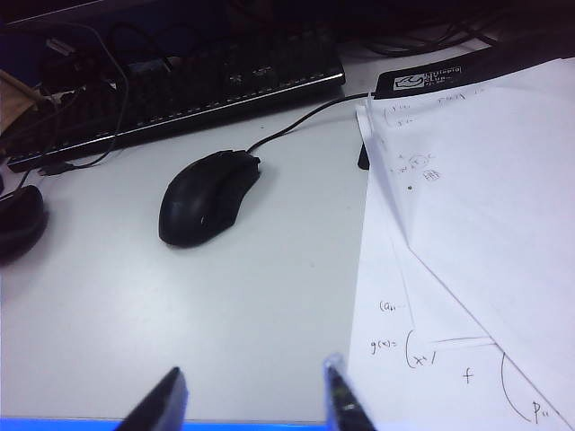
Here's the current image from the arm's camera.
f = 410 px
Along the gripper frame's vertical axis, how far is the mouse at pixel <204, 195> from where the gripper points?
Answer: 3.1 inches down
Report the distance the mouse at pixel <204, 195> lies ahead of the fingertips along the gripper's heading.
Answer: 9.0 inches
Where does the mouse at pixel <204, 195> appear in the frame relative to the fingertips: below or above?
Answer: above
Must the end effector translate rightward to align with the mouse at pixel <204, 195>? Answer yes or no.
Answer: no
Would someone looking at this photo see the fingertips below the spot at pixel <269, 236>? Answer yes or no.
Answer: yes
